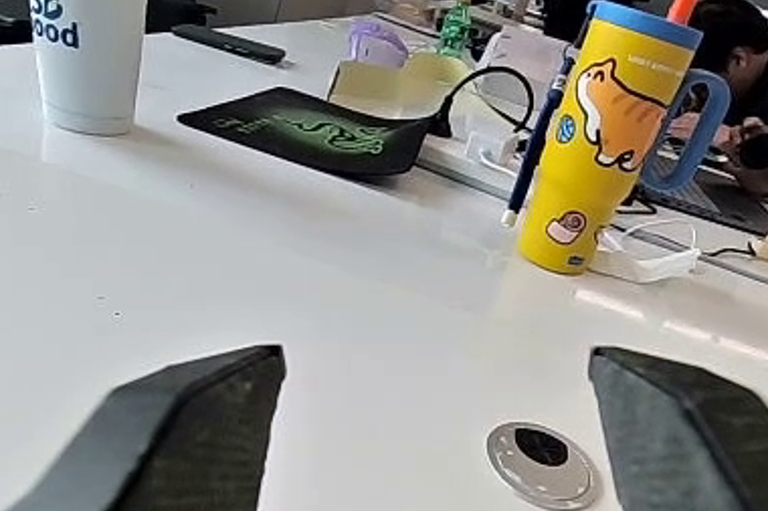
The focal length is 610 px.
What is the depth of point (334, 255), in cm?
43.9
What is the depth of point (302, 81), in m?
0.891
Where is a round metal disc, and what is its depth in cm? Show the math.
Pixel: (540, 465)
Edges: (490, 438), (594, 496)
Size in the image = sqrt((594 - 490)^2 + (496 - 438)^2) = 119 px
Physical size ≈ 5.6 cm
Distance = focal length * physical size / size in the image = 610 * 5.6 / 119 = 28.7 cm
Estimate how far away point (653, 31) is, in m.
0.440
